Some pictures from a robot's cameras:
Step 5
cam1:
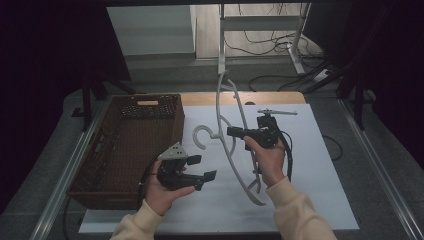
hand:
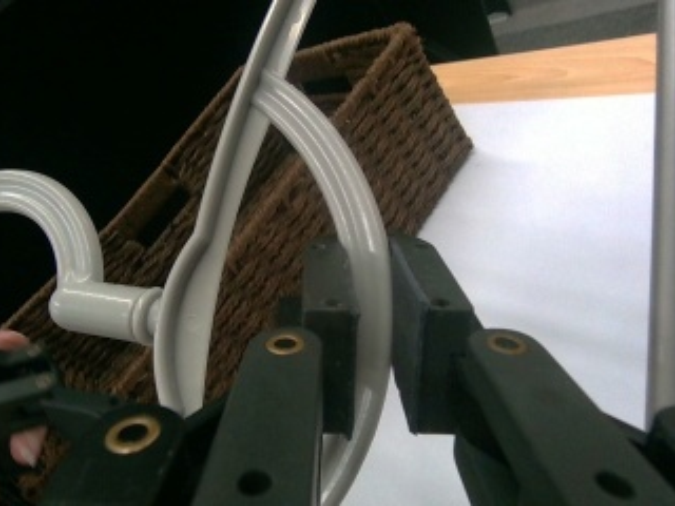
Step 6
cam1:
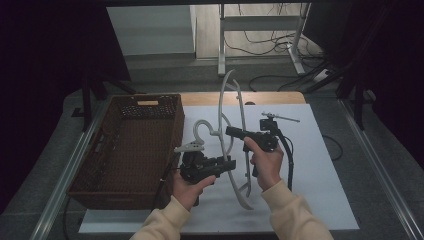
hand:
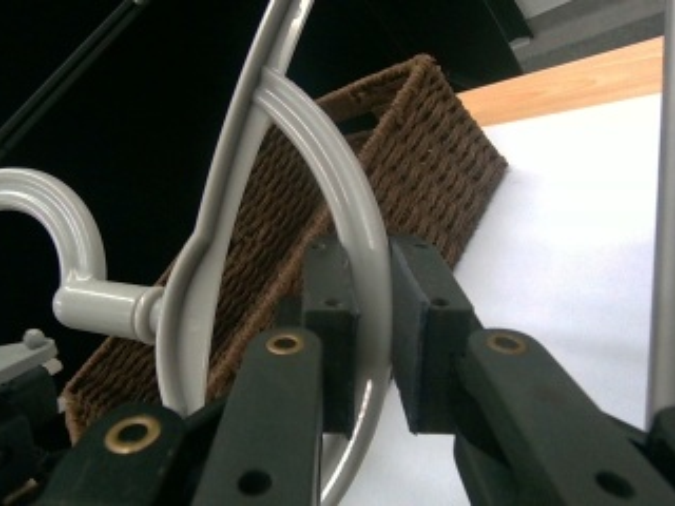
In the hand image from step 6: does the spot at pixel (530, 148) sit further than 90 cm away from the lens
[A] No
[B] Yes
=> [A]
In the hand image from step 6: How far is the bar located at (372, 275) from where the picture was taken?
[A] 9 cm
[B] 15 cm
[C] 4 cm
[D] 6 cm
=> [A]
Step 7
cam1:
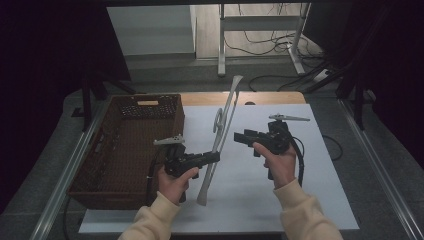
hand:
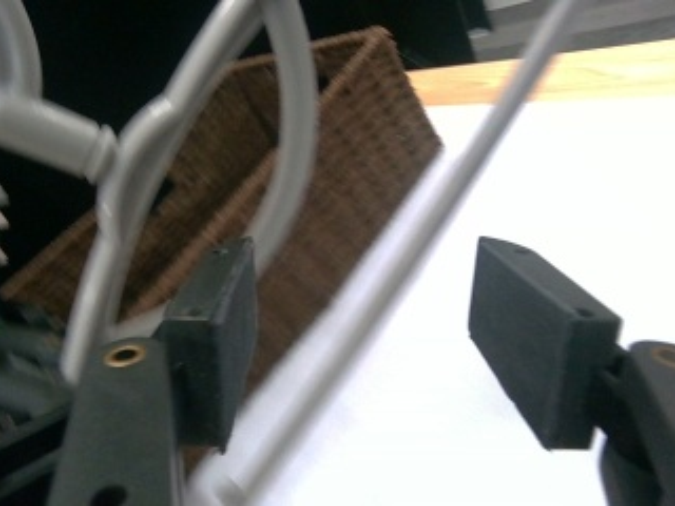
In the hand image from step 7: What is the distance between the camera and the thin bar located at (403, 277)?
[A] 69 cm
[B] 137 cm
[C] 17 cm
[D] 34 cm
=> [D]
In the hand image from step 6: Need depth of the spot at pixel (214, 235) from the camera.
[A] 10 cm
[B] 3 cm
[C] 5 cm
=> [A]
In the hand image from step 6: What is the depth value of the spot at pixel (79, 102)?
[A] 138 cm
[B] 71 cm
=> [B]
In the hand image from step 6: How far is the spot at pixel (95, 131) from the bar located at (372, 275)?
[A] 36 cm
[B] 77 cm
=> [B]
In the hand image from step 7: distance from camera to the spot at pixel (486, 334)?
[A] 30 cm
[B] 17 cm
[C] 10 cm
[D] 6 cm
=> [C]
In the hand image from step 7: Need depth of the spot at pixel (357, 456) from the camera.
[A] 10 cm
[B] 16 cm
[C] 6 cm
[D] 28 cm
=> [D]
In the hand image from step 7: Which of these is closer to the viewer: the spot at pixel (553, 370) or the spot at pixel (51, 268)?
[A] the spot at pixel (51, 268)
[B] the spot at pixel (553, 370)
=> [B]
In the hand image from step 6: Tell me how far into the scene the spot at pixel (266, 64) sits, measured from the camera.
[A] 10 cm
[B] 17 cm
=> [A]
